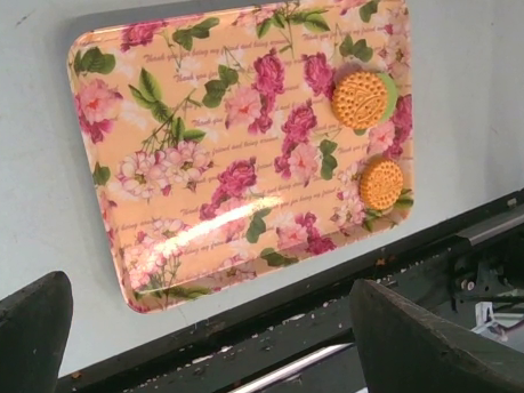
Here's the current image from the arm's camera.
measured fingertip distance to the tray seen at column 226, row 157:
259 mm
